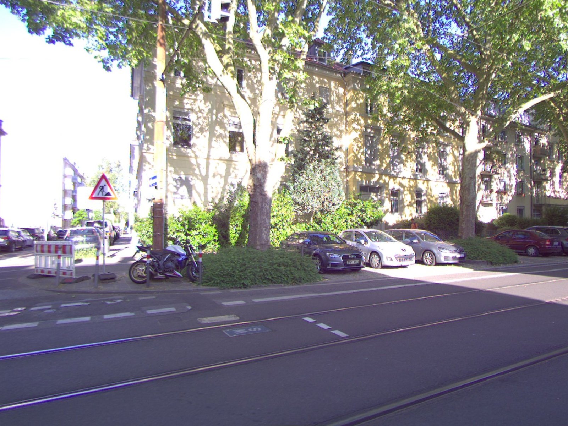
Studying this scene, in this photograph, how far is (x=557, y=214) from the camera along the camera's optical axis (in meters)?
35.7

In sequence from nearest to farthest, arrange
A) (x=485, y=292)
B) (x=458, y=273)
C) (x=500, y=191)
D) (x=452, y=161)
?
(x=485, y=292) < (x=458, y=273) < (x=452, y=161) < (x=500, y=191)

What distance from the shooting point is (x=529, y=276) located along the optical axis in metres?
10.0

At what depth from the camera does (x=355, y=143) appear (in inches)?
1045

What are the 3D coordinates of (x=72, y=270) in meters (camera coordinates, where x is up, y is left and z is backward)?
(-1.84, 7.04, -11.77)

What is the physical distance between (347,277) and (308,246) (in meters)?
2.16

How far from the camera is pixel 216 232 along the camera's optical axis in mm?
18161

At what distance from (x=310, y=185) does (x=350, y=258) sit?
9.28m

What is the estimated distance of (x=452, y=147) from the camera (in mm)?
33503

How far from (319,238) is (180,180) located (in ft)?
34.8

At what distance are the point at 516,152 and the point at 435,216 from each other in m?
20.1

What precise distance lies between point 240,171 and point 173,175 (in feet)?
13.7

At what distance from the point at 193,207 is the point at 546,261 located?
16846mm

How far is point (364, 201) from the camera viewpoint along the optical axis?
22186mm

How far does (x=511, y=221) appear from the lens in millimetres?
34317

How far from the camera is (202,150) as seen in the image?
21567mm

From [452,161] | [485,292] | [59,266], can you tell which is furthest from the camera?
[452,161]

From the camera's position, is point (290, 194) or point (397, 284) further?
point (290, 194)

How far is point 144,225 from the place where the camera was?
16.8 meters

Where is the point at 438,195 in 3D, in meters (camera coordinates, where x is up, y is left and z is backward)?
(1.58, -14.67, -32.99)

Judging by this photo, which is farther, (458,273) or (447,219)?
(447,219)

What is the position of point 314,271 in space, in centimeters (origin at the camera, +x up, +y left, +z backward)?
(-176, -95, -1091)

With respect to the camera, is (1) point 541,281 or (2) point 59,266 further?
(2) point 59,266
